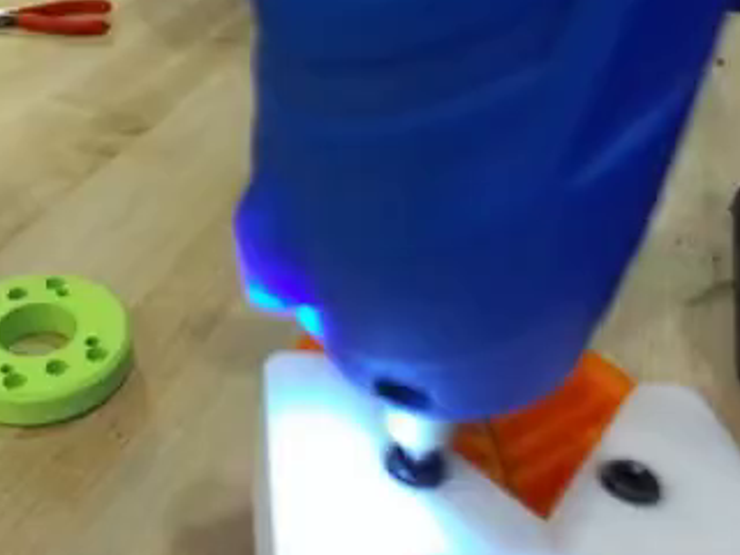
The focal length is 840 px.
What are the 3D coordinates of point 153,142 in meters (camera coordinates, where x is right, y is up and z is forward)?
(-0.150, 0.094, 0.568)

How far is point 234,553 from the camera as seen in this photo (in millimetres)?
325

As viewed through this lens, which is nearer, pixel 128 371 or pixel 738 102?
pixel 128 371

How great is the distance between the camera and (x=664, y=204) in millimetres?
584

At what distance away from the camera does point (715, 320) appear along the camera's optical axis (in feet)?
1.61

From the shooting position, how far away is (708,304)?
19.74 inches

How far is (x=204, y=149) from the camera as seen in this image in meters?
0.57

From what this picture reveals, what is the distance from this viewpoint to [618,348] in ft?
1.51

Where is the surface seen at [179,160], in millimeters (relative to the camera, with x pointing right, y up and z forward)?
(-128, 79, 552)

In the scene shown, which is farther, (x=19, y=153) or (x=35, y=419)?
(x=19, y=153)

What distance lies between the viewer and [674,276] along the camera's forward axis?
51.9 cm

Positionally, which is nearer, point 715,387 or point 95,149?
point 715,387

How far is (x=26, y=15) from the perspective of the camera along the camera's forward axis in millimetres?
703

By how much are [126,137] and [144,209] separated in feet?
0.31

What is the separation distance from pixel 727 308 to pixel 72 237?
368 mm

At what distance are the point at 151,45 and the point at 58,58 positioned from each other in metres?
0.08

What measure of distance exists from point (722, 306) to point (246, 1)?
52.2cm

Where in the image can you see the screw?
(415, 456)
